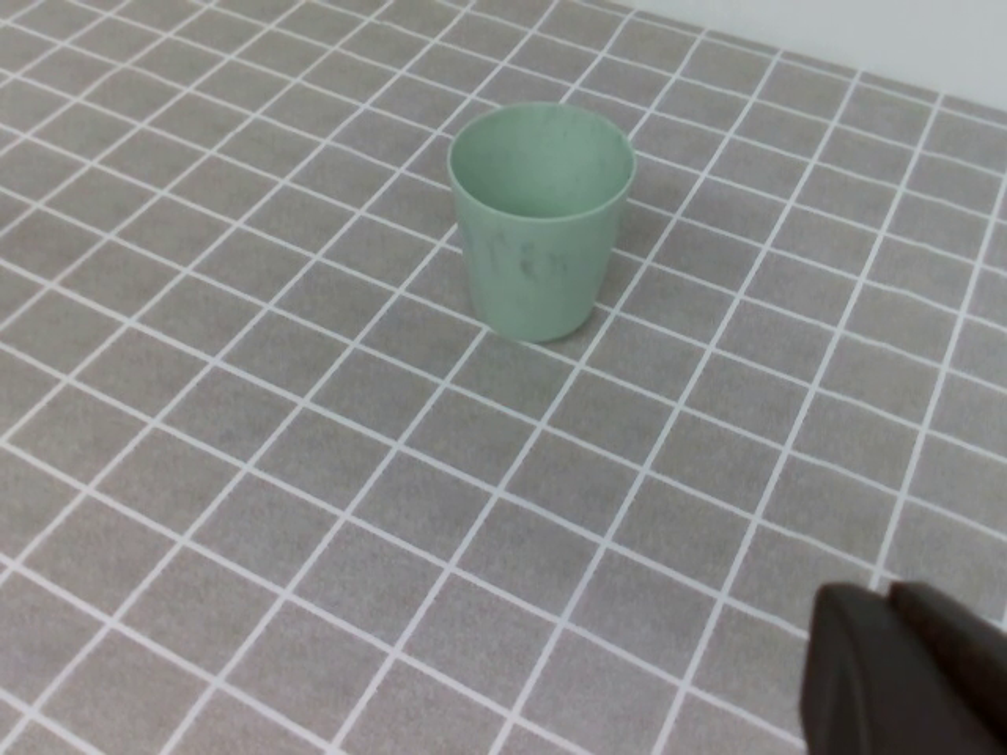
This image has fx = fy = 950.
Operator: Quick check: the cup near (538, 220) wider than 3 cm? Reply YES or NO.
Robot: YES.
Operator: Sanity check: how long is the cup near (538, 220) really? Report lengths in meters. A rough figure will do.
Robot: Maybe 0.10 m.
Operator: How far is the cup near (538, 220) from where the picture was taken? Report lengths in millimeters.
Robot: I'd estimate 377 mm.
